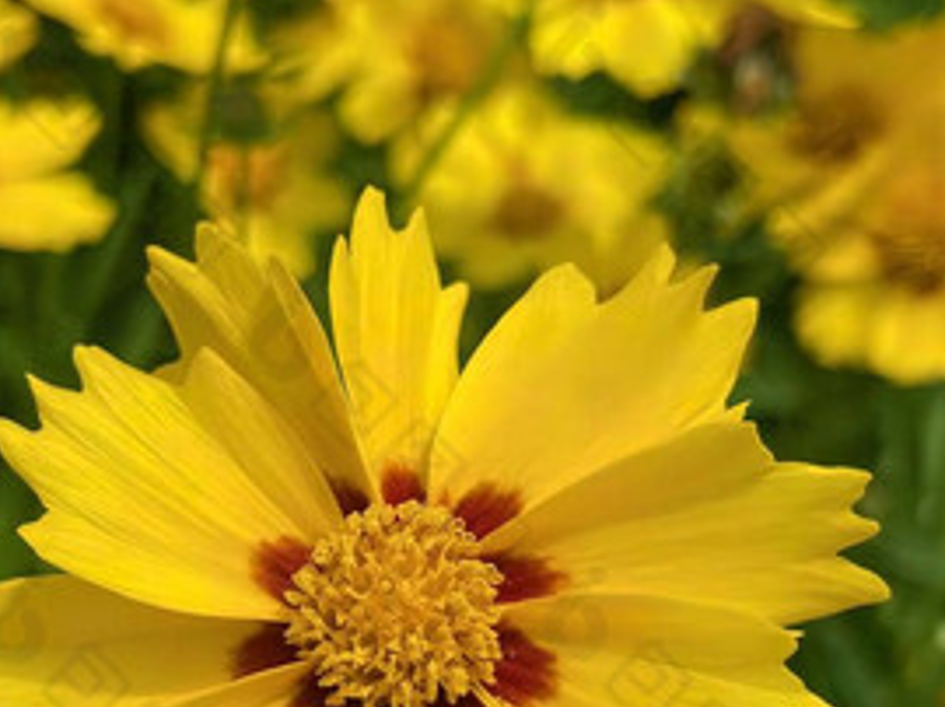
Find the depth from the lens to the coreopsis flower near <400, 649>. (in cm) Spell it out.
Fifteen centimetres
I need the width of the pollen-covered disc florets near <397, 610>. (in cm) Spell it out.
One centimetre
